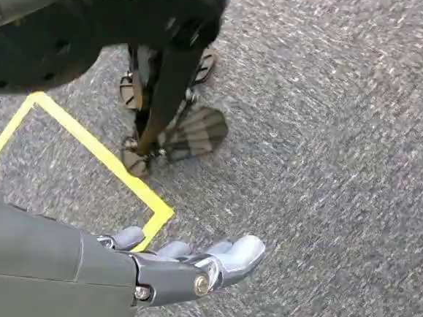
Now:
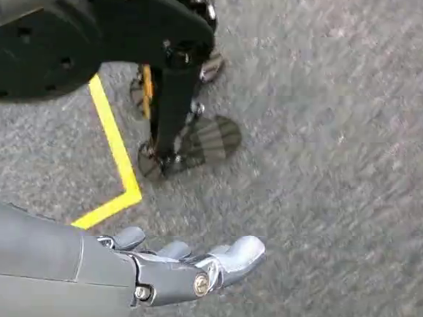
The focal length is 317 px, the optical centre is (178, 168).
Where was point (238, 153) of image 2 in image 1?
[224, 145]
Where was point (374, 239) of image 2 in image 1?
[354, 228]
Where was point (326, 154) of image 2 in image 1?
[309, 147]
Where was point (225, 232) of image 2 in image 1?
[211, 225]
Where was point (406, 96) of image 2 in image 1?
[385, 90]
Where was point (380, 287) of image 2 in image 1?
[360, 274]
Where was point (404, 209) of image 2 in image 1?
[382, 200]
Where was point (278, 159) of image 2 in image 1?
[263, 152]
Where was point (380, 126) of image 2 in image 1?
[360, 120]
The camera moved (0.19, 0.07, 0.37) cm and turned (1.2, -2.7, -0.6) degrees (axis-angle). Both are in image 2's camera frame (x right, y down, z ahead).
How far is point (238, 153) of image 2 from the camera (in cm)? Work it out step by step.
In image 1: (224, 145)
Lens distortion: small
Without the rotation = (224, 145) rotated by (-1.2, 2.7, 0.6) degrees = (240, 152)
Parallax in x = 240 - 238 = 2 px, too small to triangulate
Estimated depth ≈ 72.6 cm
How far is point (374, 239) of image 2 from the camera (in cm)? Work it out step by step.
In image 1: (354, 228)
Lens distortion: small
Without the rotation = (354, 228) rotated by (-1.2, 2.7, 0.6) degrees = (374, 239)
Parallax in x = 374 - 374 = 0 px, too small to triangulate
Estimated depth ≈ 59.2 cm
